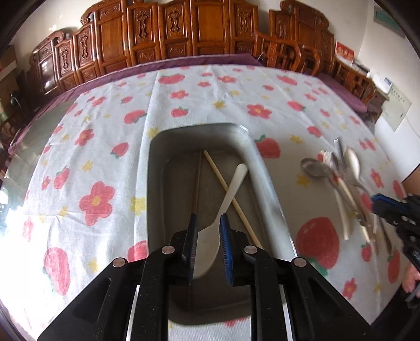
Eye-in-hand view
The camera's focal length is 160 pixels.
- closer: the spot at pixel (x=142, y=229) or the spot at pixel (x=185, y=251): spot at pixel (x=185, y=251)
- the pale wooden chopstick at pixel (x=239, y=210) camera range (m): 0.184
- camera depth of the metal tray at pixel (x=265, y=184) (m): 0.162
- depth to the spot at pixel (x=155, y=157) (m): 0.184
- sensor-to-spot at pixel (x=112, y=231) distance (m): 0.168
